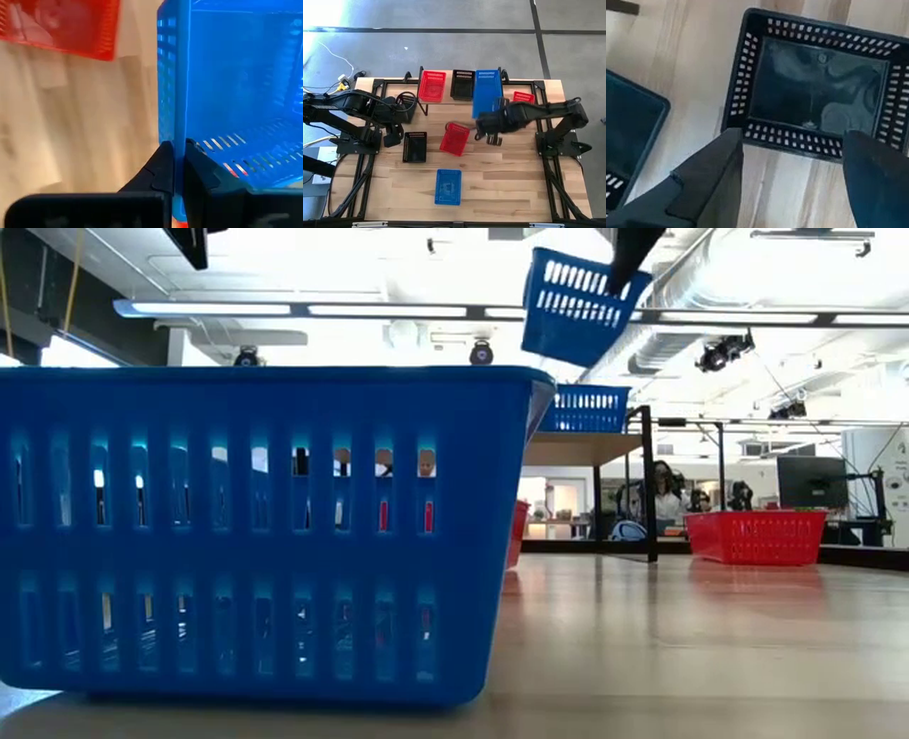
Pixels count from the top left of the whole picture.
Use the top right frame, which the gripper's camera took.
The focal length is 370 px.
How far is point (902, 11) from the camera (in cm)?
36.4
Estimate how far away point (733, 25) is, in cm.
37.1
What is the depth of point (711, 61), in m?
0.371
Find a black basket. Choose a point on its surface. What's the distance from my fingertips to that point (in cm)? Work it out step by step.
Where the fingertips would meet: at (800, 148), depth ≈ 11.0 cm
Black basket: at (822, 89), depth ≈ 36.4 cm
Ahead = object depth - fingertip depth = 36.4 - 11.0 = 25.4 cm
Right of the fingertips ≈ 4.6 cm
Down from the fingertips ≈ -1.3 cm
Distance = √(ahead² + right² + down²) = √(25.4² + 4.6² + (-1.3)²) = 25.8 cm
